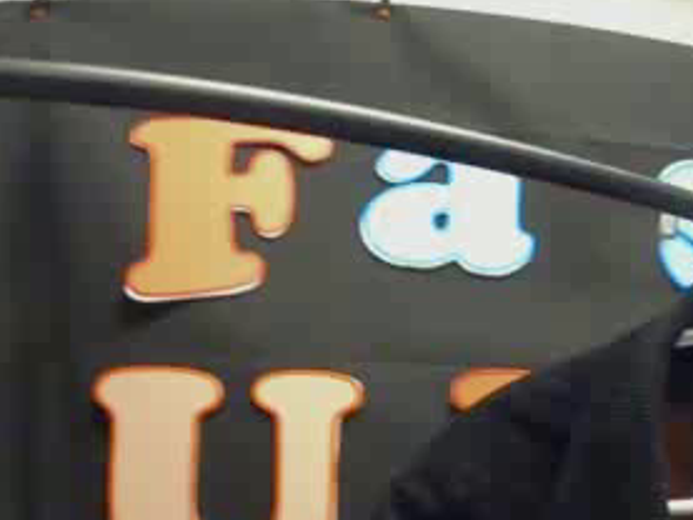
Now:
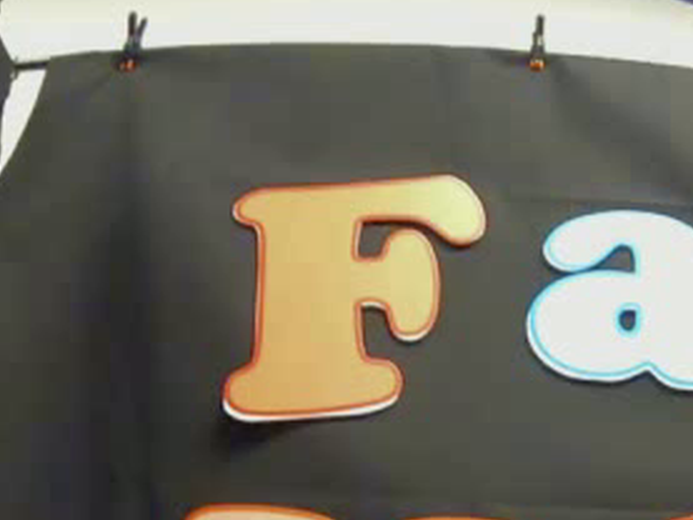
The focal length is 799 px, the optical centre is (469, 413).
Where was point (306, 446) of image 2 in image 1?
[189, 318]
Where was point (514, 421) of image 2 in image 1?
[350, 298]
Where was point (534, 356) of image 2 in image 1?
[366, 248]
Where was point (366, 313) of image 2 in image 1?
[236, 216]
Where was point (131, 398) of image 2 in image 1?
[48, 285]
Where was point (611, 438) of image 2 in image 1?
[424, 311]
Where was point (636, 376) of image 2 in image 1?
[446, 264]
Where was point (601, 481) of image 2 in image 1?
[416, 343]
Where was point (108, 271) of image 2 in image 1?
[27, 186]
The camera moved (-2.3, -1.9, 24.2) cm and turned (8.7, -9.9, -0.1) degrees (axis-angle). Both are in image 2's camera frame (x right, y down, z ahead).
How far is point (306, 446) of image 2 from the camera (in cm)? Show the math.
Same point in image 1: (189, 318)
Lens distortion: too large to triangulate
Depth by eye ≈ 74.7 cm
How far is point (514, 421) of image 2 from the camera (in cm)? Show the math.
Same point in image 1: (350, 298)
Lens distortion: too large to triangulate
Depth by eye ≈ 75.7 cm
